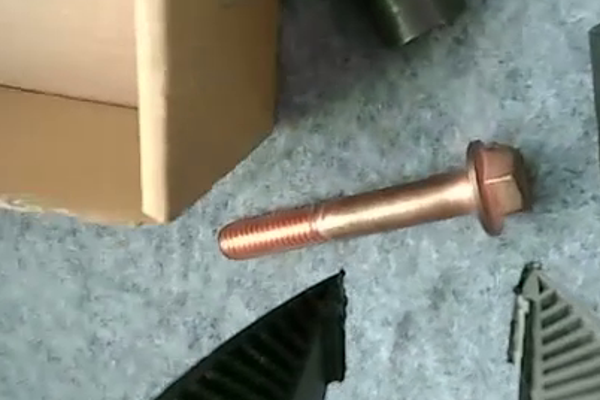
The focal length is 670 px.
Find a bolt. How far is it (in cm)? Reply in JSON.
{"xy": [364, 209], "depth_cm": 15.3}
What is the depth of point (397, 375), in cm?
17.6
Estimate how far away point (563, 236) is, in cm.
15.2
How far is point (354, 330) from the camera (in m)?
0.174
